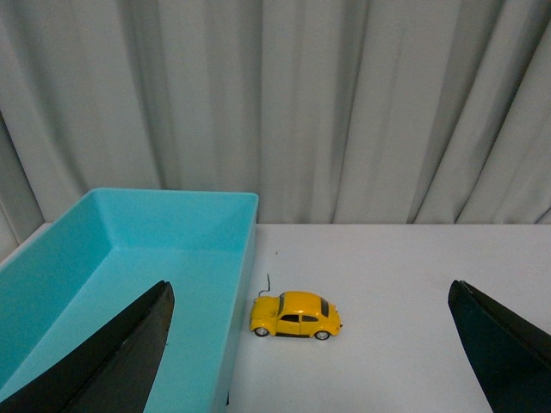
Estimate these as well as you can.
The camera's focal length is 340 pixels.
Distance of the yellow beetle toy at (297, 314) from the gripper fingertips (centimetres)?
Looks like 29.3 centimetres.

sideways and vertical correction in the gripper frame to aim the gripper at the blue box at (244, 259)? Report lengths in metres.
It's 0.042 metres to the left and 0.167 metres down in the gripper's frame.

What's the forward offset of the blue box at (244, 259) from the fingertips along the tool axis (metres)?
It's 0.226 metres.

